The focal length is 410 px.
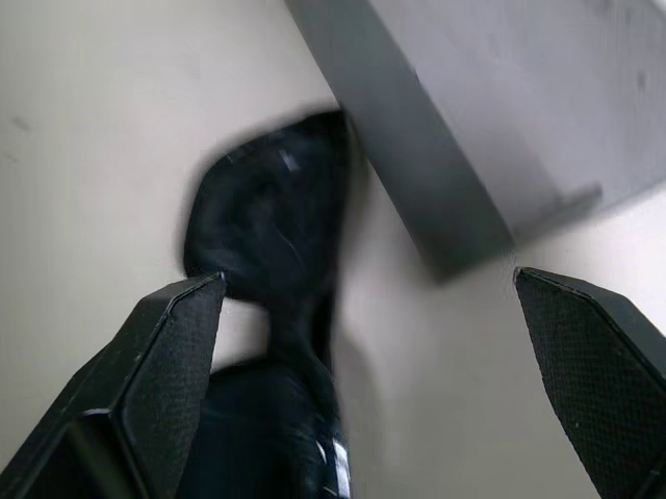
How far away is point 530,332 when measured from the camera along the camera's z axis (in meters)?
0.095

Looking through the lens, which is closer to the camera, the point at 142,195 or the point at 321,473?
the point at 321,473

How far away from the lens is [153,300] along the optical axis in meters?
0.074

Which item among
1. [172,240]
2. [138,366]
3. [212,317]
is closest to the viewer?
[138,366]

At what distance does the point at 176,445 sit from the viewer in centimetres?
7.1

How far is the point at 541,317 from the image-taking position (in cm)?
8.9

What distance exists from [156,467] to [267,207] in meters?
0.080

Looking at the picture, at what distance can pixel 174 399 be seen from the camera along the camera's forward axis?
0.071 meters

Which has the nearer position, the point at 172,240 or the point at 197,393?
the point at 197,393

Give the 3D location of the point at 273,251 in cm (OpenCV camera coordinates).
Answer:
(-1.6, 0.0, 12.3)

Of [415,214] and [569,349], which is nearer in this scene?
[569,349]

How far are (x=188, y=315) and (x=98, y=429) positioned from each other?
0.087 ft

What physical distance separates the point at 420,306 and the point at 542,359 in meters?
0.047

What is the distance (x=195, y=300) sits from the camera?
0.083 m

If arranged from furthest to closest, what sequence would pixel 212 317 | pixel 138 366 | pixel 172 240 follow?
pixel 172 240 → pixel 212 317 → pixel 138 366

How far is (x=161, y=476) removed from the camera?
0.066m

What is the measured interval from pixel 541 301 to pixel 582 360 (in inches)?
0.68

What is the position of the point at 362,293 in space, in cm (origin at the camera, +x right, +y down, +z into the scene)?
(1.1, 1.4, 13.3)

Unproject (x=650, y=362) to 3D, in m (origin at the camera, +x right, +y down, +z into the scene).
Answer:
(0.048, 0.017, 0.060)

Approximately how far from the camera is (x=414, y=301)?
0.436 feet

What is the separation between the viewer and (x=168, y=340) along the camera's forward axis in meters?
0.070

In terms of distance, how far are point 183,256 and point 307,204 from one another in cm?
4.4
